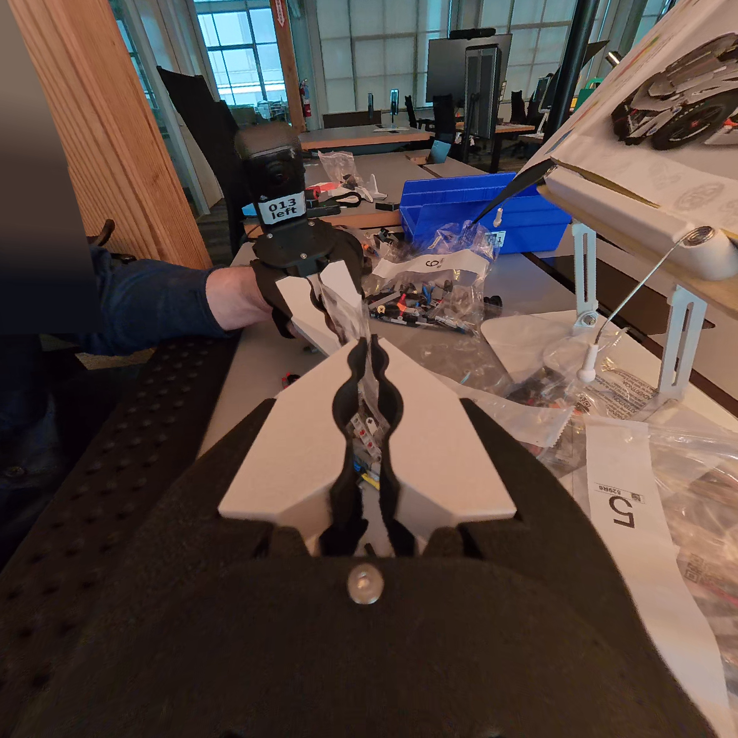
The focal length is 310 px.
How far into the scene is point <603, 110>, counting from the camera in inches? 11.0 in
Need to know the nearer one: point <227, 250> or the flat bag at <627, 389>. the flat bag at <627, 389>
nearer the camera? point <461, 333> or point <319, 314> point <319, 314>
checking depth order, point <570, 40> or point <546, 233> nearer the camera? point <546, 233>
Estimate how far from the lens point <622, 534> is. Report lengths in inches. 7.4 in
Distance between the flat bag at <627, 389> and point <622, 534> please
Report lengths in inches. 5.8 in
